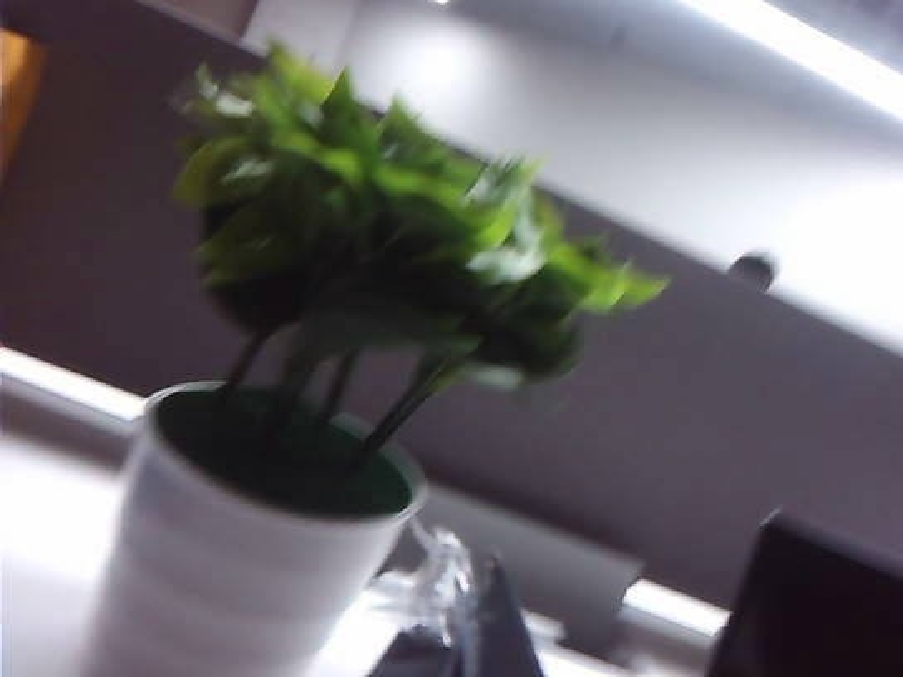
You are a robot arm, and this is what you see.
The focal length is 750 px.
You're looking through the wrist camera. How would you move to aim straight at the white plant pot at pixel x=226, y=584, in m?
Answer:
left: 0.144 m; down: 0.223 m
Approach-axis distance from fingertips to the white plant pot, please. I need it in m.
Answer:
0.180 m
